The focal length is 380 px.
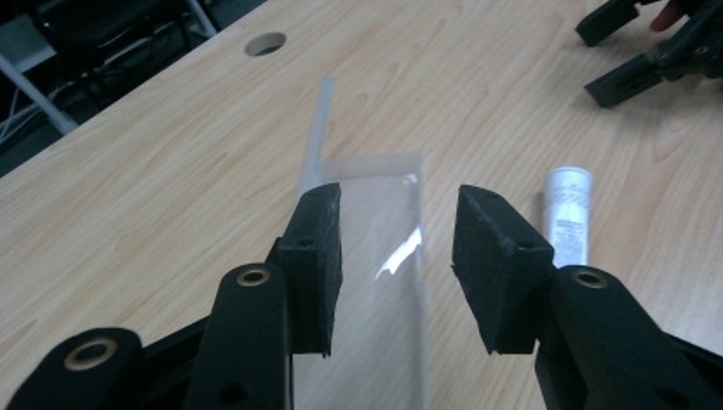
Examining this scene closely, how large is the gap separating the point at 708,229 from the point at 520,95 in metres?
0.151

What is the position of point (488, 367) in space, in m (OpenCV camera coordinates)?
(0.063, 0.080, 0.185)

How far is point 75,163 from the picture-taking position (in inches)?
13.83

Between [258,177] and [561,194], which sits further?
[258,177]

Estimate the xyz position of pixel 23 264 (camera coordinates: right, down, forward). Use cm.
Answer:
(-25.7, 4.5, 28.5)

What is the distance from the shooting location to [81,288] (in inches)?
10.29

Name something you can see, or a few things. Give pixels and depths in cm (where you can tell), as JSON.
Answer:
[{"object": "tube", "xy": [568, 211], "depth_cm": 20.2}, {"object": "clear case", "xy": [378, 225]}]

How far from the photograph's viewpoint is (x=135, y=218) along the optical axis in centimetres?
29.3

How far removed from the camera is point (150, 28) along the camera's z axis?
5.589 feet

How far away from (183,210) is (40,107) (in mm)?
1550

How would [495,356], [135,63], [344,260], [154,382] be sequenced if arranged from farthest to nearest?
[135,63] > [344,260] > [495,356] > [154,382]

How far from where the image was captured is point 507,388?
0.585 ft

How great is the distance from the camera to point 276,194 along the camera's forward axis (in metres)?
0.280

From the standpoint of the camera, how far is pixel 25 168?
1.182 ft

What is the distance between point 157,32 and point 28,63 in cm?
52.6

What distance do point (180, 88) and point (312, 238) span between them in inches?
15.38

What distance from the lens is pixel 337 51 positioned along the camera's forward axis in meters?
0.385

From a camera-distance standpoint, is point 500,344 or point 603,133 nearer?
point 500,344
